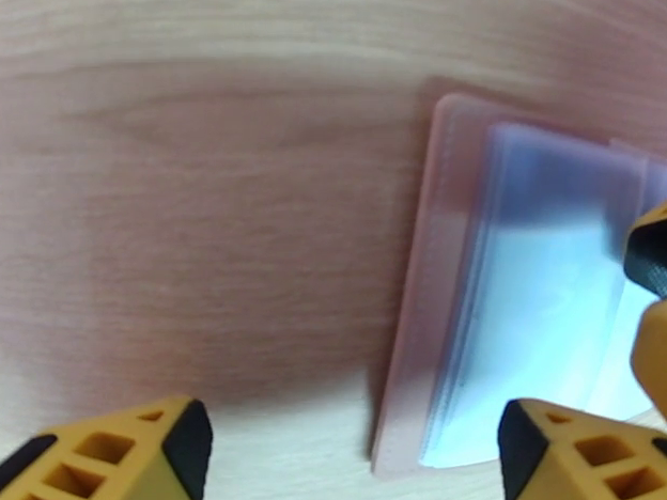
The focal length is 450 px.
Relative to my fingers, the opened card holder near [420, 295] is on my right.
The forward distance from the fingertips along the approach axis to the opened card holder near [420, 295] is 2.9 centimeters.
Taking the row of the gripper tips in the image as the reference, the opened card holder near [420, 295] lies above it.
